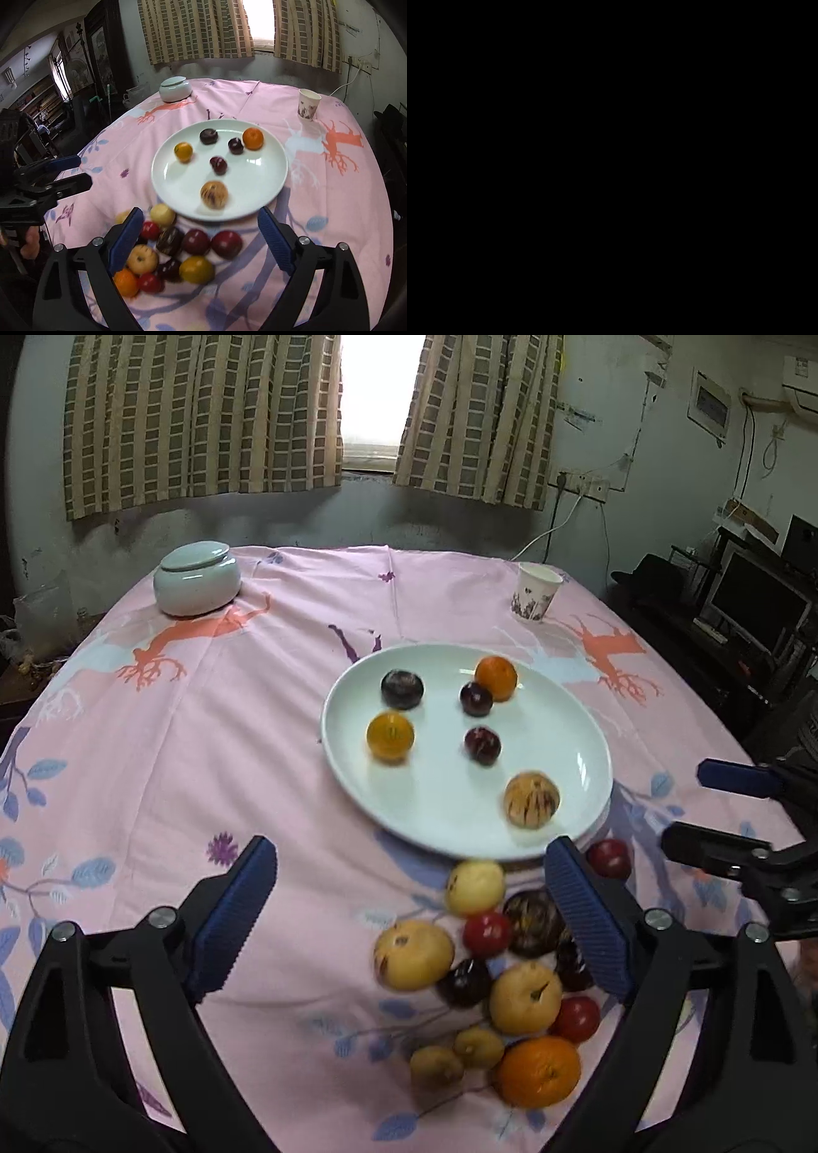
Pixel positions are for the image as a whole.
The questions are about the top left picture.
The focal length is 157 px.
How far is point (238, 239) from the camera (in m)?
0.178
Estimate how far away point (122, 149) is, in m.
0.412
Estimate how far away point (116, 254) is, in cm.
6.3
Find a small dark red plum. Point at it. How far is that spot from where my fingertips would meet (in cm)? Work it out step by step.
Where the fingertips would meet: at (203, 209), depth ≈ 12.9 cm
Small dark red plum: at (218, 164), depth ≈ 27.8 cm
Ahead = object depth − fingertip depth = 27.8 − 12.9 = 14.9 cm
Right of the fingertips ≈ 2.9 cm
Down from the fingertips ≈ -3.9 cm
Distance = √(ahead² + right² + down²) = √(14.9² + 2.9² + (-3.9)²) = 15.7 cm
